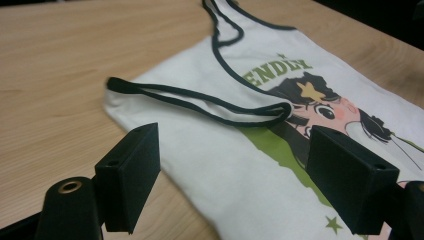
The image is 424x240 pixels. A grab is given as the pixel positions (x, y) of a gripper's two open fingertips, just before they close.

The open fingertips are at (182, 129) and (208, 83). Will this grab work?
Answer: Yes

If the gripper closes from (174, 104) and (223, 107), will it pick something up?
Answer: No

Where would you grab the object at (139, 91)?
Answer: [[196, 124], [202, 89]]

